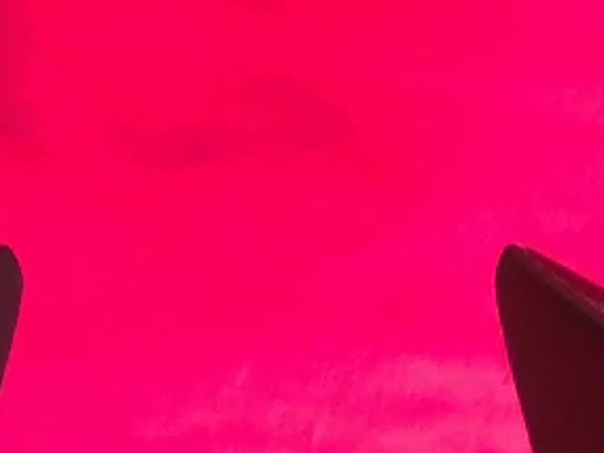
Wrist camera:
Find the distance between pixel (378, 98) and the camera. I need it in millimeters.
179 mm

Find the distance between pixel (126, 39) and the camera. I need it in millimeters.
164 mm

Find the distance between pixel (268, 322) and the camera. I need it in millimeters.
195 mm

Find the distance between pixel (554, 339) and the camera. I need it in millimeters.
126 mm

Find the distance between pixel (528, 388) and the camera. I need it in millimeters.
140 mm

